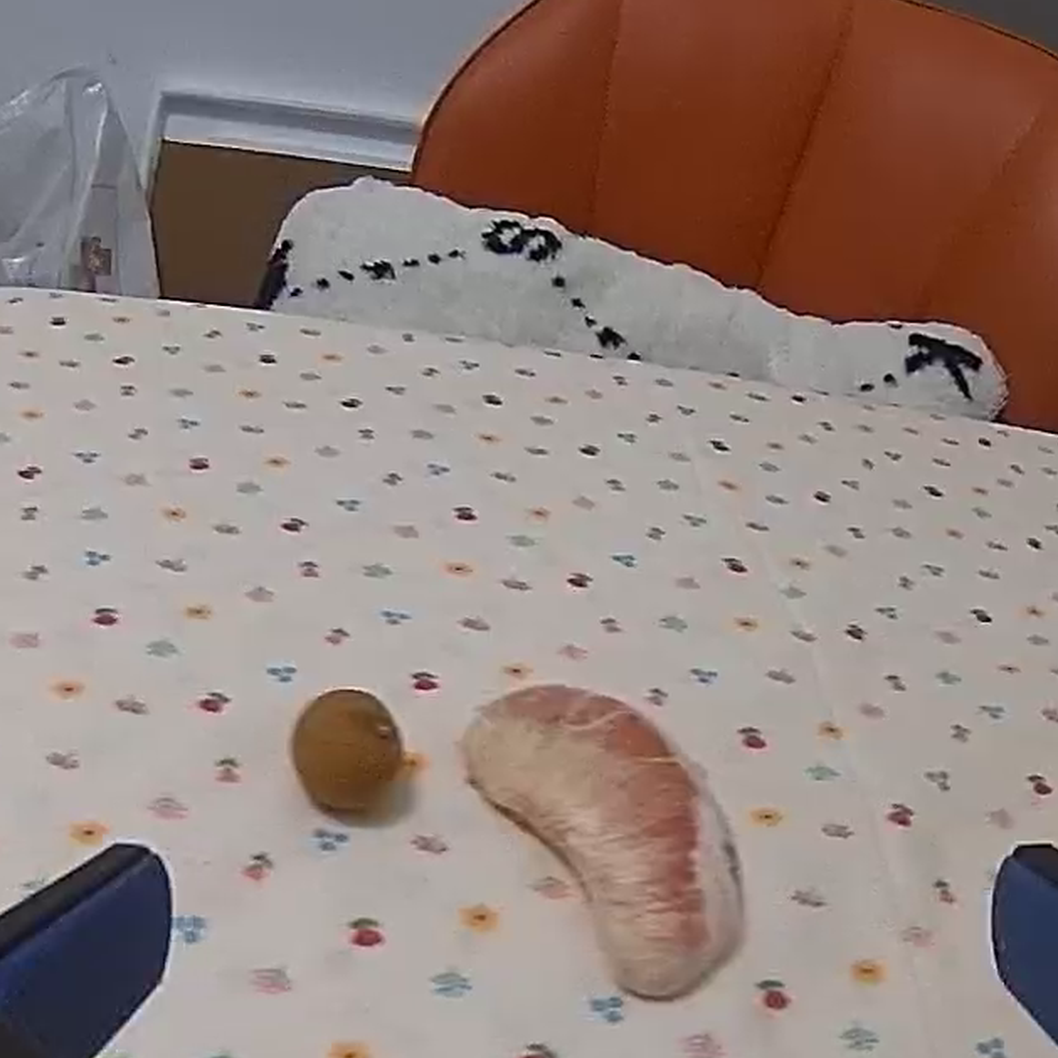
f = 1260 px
Suppose the image is cut down the middle and the two halves trade places. Would the small brown round fruit located at column 345, row 752 then sit in the right-hand half?

yes

If a pointer landed on the peeled pink pomelo segment when it was meant for the small brown round fruit located at column 345, row 752, which direction would correct it, right or left?

left

